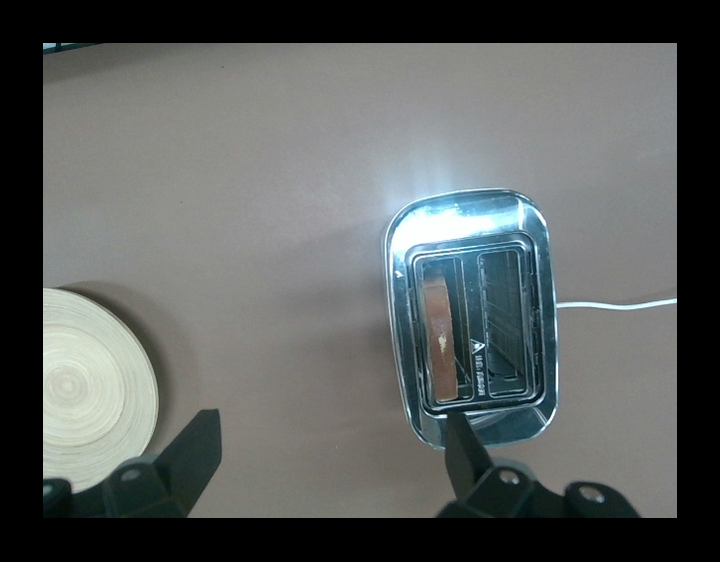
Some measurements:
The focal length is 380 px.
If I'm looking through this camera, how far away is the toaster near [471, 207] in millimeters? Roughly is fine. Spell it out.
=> Three hundred forty-seven millimetres.
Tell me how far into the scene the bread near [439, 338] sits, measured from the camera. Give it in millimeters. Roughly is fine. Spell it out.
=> Three hundred twenty millimetres.
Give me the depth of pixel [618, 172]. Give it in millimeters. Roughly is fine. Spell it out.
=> Five hundred fifteen millimetres.
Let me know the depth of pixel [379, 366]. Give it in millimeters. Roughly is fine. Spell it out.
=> Five hundred fifty-five millimetres.
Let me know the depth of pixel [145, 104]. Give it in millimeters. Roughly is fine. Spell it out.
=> Five hundred twenty-one millimetres.
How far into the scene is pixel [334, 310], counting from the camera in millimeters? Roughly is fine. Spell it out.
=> Five hundred forty-seven millimetres.
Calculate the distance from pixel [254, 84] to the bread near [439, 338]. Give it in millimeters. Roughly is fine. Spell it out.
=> Four hundred twenty-five millimetres.
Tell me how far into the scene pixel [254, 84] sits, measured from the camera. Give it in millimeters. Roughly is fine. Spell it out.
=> Five hundred fourteen millimetres.
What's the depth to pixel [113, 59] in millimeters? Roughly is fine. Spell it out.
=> Five hundred fourteen millimetres.
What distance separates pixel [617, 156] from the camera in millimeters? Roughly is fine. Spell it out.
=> Five hundred twelve millimetres.
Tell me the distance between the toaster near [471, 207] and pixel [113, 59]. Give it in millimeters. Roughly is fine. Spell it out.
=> Five hundred twenty-two millimetres.
